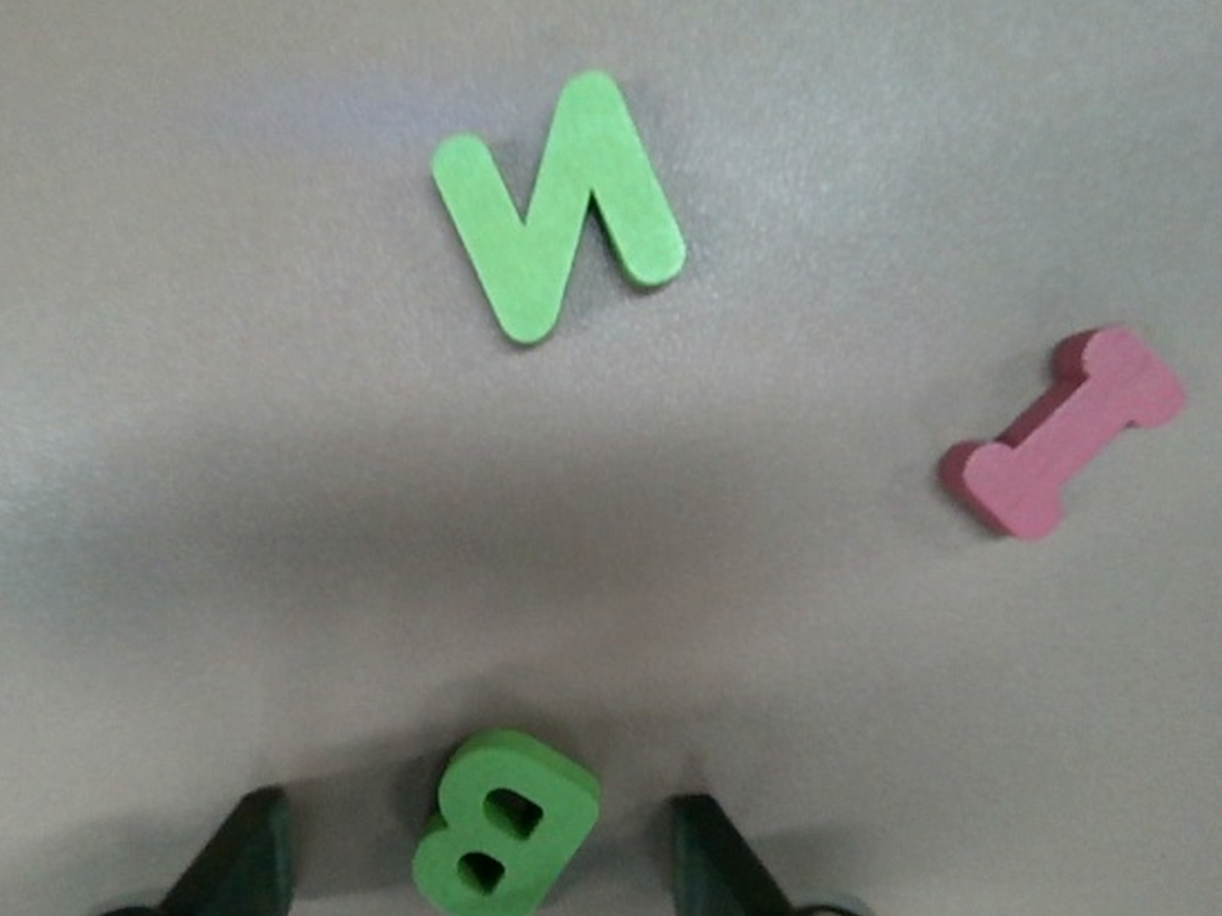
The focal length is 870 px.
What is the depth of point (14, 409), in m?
0.139
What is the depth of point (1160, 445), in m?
0.133
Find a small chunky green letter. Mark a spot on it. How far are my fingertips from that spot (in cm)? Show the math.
Where the fingertips would meet: pixel (483, 819), depth ~ 16.4 cm
Small chunky green letter: pixel (519, 807), depth ~ 14.6 cm
Forward = object depth - fingertip depth = 14.6 - 16.4 = -1.8 cm
Right of the fingertips ~ 0.7 cm
Down from the fingertips ~ -0.9 cm
Straight-line distance = sqrt(forward**2 + right**2 + down**2) = sqrt((-1.8)**2 + 0.7**2 + (-0.9)**2) = 2.1 cm
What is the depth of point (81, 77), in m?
0.131
